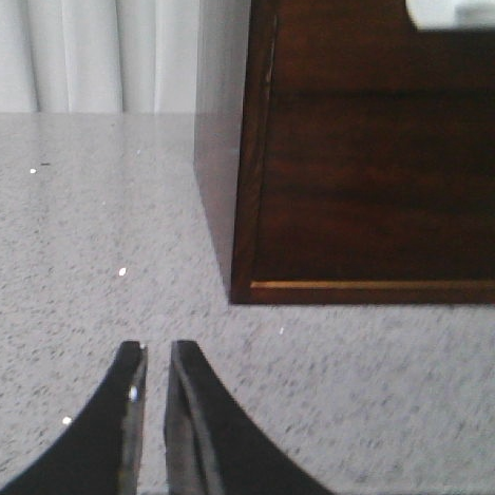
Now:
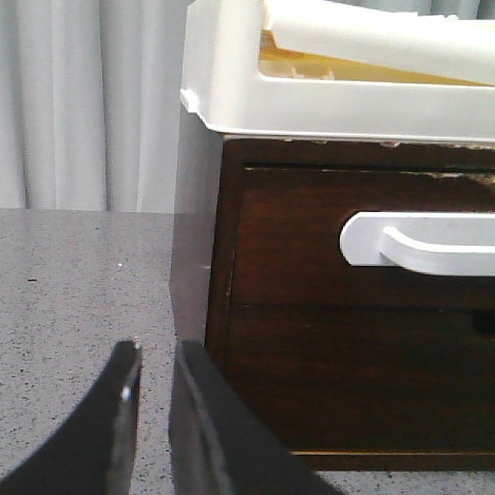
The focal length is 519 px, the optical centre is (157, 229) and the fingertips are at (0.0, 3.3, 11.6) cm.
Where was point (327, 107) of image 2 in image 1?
out of view
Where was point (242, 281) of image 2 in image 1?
[285, 59]
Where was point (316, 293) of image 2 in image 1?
[374, 74]
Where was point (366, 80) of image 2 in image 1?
out of view
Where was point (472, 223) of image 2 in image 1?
out of view
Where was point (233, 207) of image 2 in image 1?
out of view
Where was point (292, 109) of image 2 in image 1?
out of view
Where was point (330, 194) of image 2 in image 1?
out of view
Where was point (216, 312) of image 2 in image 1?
[254, 107]
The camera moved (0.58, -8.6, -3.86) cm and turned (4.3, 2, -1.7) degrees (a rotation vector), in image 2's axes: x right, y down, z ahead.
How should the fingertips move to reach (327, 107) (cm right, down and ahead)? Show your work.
In image 1: out of view, so can't triangulate
Estimated depth ≈ 26.2 cm
Right of the camera = (x - centre x) * depth / focal length = (327 - 157) * 26.2 / 519 = 8.6 cm
Down from the camera = (y - centre y) * depth / focal length = (107 - 229) * 26.2 / 519 = -6.2 cm
Offset = (right, down, depth) - fingertips = (8.6, -6.2, 26.2) - (0.0, 3.3, 11.6) = (8.6, -9.5, 14.6) cm
Between the fingers? no
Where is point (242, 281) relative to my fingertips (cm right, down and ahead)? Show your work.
In image 1: (285, 59)
Lens distortion: small
Corrected for the turn = (285, 59) rotated by (-4.3, -2, 1.7) degrees = (268, 106)
Parallax in y = 106 - 281 = -175 px
Pixels from centre = 106 - 229 = -123 px
Depth = (focal length * move down - pixels from centre * move ahead) / parallax = (519 * (-8.6) - (-123) * (-3.86)) / (-175) = (-4463.4 - 474.78) / (-175) = -4938.18 / (-175) = 28.2 cm
Right of the camera = (x - centre x) * depth / focal length = (242 - 157) * 28.2 / 519 = 4.6 cm
Down from the camera = (y - centre y) * depth / focal length = (281 - 229) * 28.2 / 519 = 2.8 cm
Offset = (right, down, depth) - fingertips = (4.6, 2.8, 28.2) - (0.0, 3.3, 11.6) = (4.6, -0.5, 16.6) cm
Between the fingers? no
